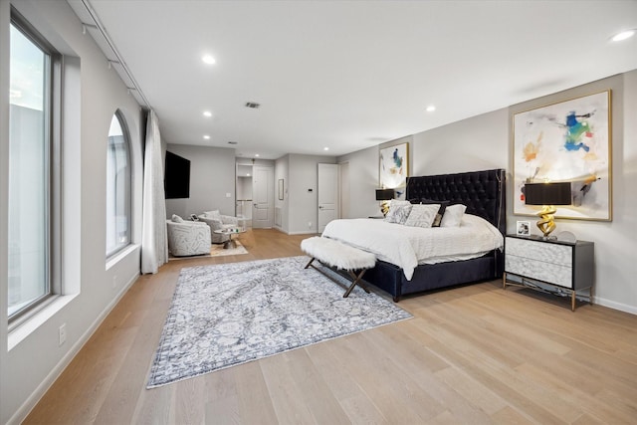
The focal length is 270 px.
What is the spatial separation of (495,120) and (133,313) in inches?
204

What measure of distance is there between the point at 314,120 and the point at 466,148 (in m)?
2.56

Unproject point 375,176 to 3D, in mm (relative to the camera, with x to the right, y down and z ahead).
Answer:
(1424, -892, 6609)

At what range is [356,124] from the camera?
15.7ft

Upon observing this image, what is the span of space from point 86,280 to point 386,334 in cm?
250

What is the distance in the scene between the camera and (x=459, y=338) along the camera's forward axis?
7.16 ft

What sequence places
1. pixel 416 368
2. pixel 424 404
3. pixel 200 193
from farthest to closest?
pixel 200 193
pixel 416 368
pixel 424 404

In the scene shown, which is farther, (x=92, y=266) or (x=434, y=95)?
(x=434, y=95)

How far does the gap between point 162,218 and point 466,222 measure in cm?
477

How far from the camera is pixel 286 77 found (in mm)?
2914

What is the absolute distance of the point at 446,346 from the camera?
2.06m

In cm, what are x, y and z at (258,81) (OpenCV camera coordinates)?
(-68, -149, 302)

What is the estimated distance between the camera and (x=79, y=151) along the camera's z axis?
2.00m

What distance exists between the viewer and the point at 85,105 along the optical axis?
2096mm

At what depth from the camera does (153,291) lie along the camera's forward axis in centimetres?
327

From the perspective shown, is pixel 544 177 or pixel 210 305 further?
pixel 544 177

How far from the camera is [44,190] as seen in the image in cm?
186

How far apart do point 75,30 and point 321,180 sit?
6.60m

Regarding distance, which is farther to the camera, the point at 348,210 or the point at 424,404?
the point at 348,210

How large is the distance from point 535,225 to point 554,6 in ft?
8.38

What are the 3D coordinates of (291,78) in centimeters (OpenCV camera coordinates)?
(-30, -149, 294)

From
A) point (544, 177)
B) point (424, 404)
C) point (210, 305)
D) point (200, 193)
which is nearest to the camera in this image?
point (424, 404)

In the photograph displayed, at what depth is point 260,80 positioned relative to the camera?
9.81 ft
